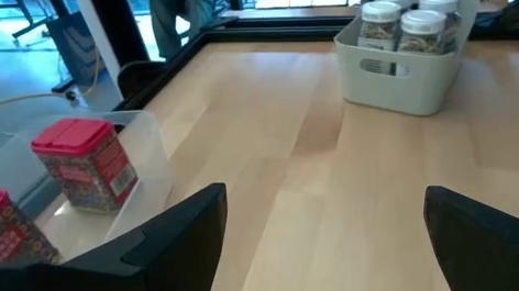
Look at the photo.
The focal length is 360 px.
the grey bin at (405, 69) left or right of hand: right
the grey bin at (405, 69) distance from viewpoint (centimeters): 39
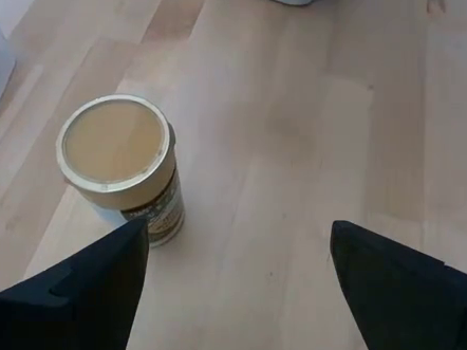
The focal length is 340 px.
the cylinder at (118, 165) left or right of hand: left
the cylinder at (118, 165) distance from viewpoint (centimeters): 17
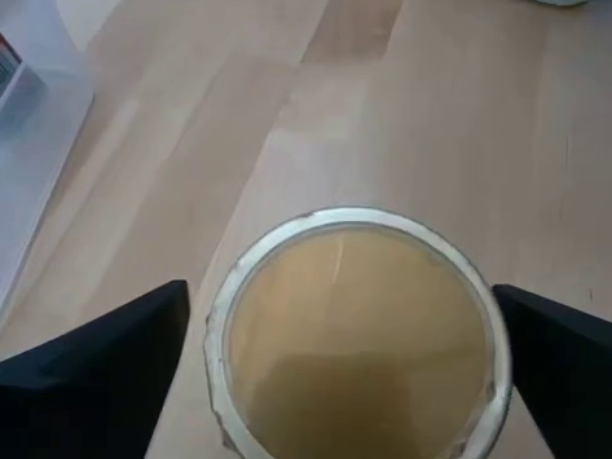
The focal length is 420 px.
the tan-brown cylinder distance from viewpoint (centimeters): 9
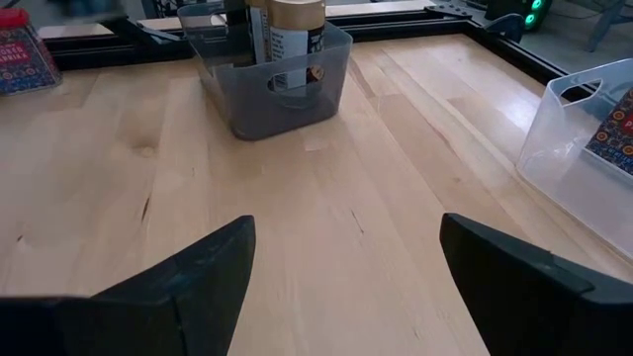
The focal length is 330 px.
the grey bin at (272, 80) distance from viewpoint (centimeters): 30
